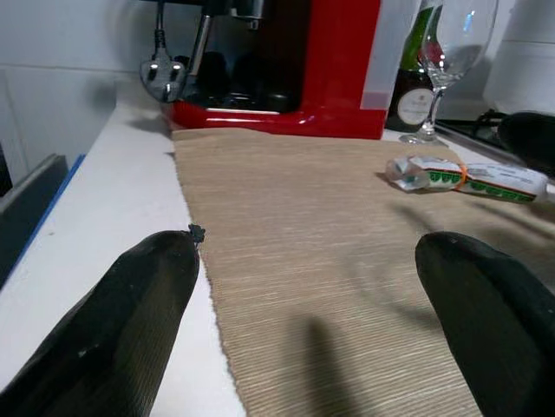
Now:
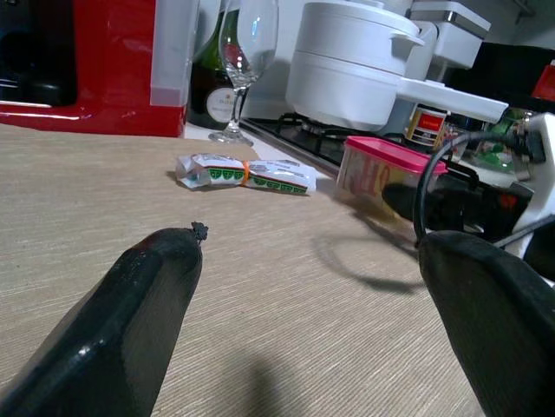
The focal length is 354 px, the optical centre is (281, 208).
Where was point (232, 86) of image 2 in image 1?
[431, 86]
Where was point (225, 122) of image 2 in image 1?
[416, 123]
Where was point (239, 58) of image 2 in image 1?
[442, 56]
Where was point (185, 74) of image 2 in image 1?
[394, 77]
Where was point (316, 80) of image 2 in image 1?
[532, 73]
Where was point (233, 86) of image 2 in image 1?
[433, 86]
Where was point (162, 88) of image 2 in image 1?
[373, 92]
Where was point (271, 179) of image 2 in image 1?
[493, 184]
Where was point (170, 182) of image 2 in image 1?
[383, 183]
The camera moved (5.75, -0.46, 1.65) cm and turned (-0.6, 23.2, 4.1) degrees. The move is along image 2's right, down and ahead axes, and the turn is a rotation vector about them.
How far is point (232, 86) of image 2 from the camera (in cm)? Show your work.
In image 1: (431, 86)
Lens distortion: small
Corrected for the turn = (431, 86) rotated by (0.6, -23.2, -4.1) degrees = (272, 86)
Parallax in x = 272 - 232 = 40 px
Pixels from centre = 272 - 281 = -9 px
Depth = (focal length × move right - pixels from centre × move ahead) / parallax = (354 × 5.75 - (-9) × 1.65) / 40 = (2035.5 - (-14.85)) / 40 = 2050.35 / 40 = 51.3 cm
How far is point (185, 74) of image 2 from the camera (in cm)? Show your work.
In image 1: (394, 77)
Lens distortion: small
Corrected for the turn = (394, 77) rotated by (0.6, -23.2, -4.1) degrees = (238, 75)
Parallax in x = 238 - 185 = 53 px
Pixels from centre = 238 - 281 = -43 px
Depth = (focal length × move right - pixels from centre × move ahead) / parallax = (354 × 5.75 - (-43) × 1.65) / 53 = (2035.5 - (-70.95)) / 53 = 2106.45 / 53 = 39.7 cm
